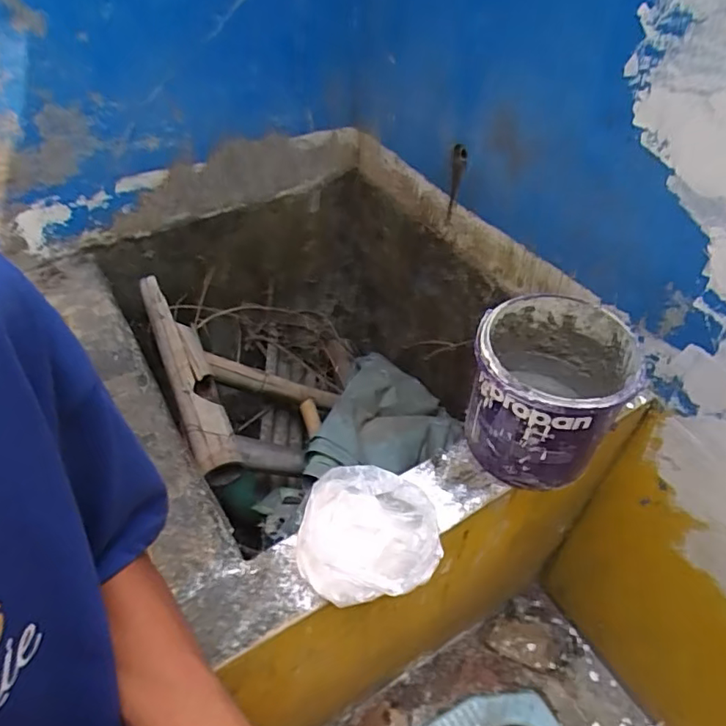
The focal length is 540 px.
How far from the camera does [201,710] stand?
1.140 feet

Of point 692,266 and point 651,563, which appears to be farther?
point 651,563

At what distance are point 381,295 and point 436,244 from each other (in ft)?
1.14

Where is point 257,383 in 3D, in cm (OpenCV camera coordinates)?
(-22.7, 4.3, 116.8)

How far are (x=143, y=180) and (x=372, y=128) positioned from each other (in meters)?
0.49

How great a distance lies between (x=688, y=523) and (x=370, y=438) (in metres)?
0.55

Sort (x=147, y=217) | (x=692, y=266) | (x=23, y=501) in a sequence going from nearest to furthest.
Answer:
(x=23, y=501), (x=692, y=266), (x=147, y=217)

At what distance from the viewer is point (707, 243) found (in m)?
0.66

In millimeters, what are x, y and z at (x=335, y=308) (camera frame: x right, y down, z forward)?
(-78, -156, 1554)

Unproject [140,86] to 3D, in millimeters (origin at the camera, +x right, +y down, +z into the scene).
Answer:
(-382, -476, 936)

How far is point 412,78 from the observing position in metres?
1.04

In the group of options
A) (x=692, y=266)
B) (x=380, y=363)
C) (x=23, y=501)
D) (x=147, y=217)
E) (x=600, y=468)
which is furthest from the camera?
(x=380, y=363)

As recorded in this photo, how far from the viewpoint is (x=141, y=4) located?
0.88m

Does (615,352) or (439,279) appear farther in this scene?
(439,279)

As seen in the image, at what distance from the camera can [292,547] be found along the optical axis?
0.66 m

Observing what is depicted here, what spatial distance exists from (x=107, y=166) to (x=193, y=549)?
2.330ft

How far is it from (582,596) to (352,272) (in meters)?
0.97

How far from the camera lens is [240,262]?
1284 mm

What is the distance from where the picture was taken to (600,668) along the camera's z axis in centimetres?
121.1

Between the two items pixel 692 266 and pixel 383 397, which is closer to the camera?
pixel 692 266

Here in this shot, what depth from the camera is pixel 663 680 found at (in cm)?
106.9

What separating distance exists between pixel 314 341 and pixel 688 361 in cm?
100.6

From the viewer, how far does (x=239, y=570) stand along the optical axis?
0.64 meters
